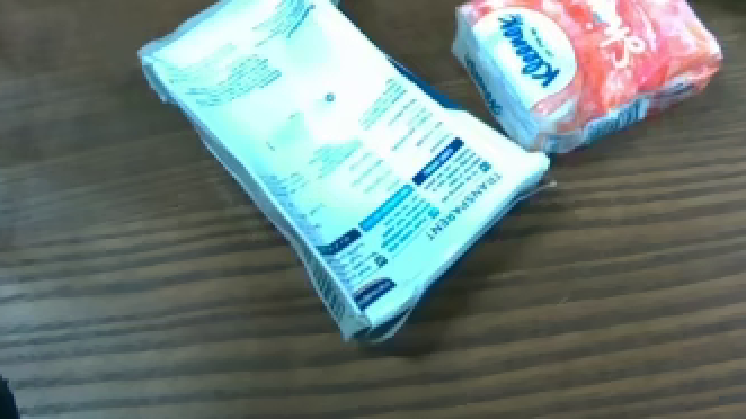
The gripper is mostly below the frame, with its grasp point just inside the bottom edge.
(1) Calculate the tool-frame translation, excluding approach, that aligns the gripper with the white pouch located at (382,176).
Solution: 0.004 meters to the left, 0.029 meters down.
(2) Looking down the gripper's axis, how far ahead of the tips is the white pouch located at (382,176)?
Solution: 0.116 meters.
